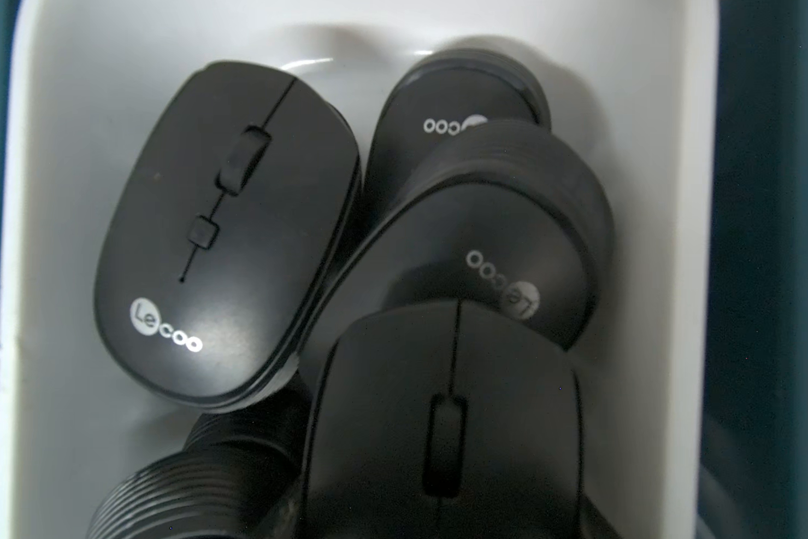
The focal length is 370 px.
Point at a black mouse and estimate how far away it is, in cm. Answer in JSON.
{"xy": [444, 452], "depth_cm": 6.7}
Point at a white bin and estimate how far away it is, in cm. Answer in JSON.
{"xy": [608, 23], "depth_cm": 8.6}
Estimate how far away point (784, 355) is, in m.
0.067
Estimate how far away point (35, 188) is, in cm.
9.3
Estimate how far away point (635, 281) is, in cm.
8.1
